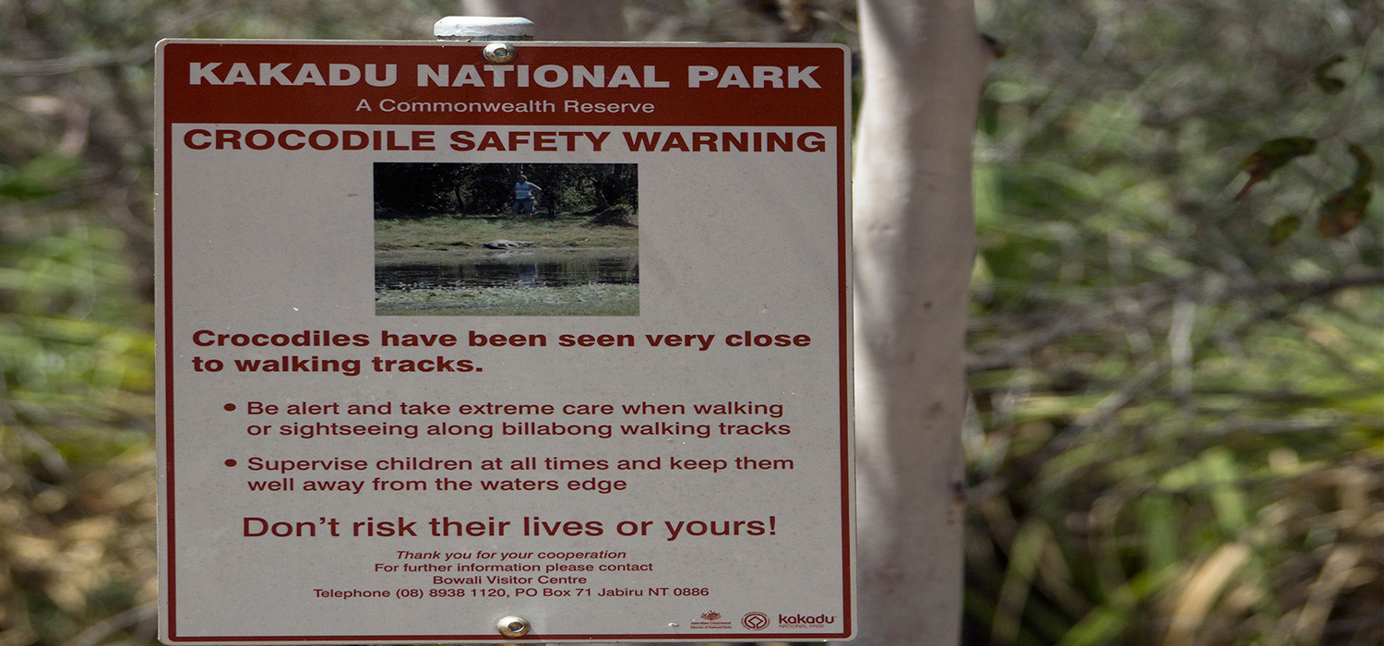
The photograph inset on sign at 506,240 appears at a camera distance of 108.1 centimetres.
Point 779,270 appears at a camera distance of 108.8 centimetres.
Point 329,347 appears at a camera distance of 107.8 centimetres.
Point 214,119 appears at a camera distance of 108.0 centimetres.
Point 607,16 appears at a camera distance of 120.3 centimetres.
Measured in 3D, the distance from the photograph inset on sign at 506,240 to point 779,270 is 17.8 centimetres.
